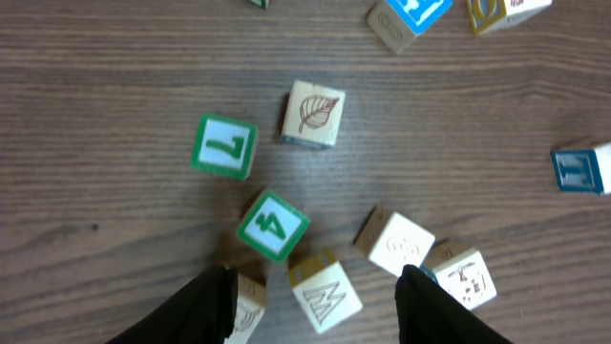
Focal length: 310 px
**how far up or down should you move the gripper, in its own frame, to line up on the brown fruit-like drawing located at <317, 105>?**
It's 31 millimeters up in the gripper's frame.

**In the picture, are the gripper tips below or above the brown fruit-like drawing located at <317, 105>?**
In the picture, the gripper tips are below the brown fruit-like drawing located at <317, 105>.

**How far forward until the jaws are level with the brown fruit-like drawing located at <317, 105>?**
Approximately 94 millimeters.

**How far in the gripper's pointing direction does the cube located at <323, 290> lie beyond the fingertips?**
53 millimeters or so.

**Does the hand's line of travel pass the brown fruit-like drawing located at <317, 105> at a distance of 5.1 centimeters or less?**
Yes.

